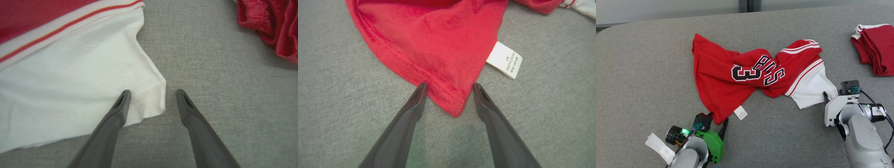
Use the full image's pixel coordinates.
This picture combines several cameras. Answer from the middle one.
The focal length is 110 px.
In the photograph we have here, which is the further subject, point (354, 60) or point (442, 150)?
point (354, 60)

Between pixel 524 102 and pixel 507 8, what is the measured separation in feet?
0.385

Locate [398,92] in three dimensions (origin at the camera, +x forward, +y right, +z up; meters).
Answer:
(0.098, -0.042, -0.011)

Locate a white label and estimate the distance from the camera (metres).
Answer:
(504, 59), 0.105 metres

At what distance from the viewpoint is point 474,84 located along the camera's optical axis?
0.097m

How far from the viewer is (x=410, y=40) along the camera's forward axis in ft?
0.340

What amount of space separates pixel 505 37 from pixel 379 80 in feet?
0.444

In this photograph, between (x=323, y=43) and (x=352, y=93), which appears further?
(x=323, y=43)

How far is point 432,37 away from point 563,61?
139 millimetres

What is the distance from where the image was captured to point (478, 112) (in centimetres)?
8.6

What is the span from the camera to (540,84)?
10.5cm

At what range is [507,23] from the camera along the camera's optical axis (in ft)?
0.427

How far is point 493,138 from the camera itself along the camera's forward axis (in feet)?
0.218

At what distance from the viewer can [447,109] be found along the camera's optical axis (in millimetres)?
91

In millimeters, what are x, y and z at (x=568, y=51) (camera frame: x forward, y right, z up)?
(120, 134, 31)

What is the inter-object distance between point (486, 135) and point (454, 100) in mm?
38

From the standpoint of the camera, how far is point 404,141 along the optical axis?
0.202ft
